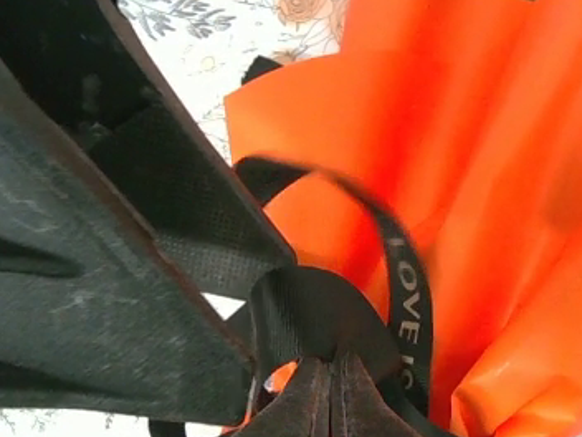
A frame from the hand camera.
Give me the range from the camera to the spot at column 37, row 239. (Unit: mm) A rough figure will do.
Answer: roughly 99 mm
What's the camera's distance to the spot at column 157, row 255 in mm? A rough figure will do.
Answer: roughly 102 mm
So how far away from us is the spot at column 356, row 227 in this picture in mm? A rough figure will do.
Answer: roughly 260 mm
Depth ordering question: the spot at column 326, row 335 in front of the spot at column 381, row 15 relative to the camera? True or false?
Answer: true
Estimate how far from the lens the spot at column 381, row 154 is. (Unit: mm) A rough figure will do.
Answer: roughly 280 mm
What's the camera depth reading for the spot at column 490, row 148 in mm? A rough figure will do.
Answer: roughly 224 mm
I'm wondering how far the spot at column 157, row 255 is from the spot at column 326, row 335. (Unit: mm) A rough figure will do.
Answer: roughly 50 mm
